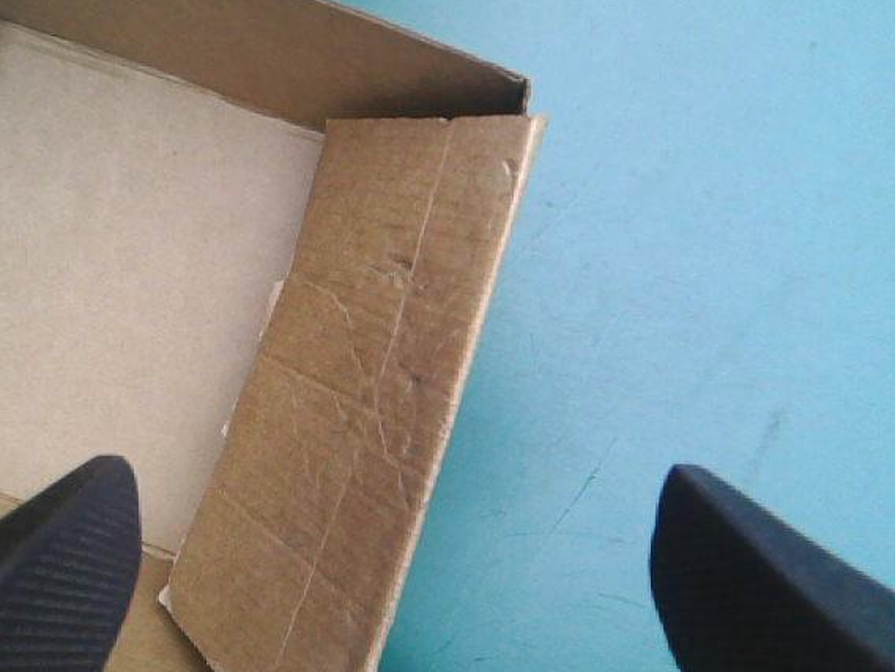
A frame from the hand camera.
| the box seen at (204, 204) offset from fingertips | left: 74 millimetres, up: 4 millimetres and forward: 197 millimetres |
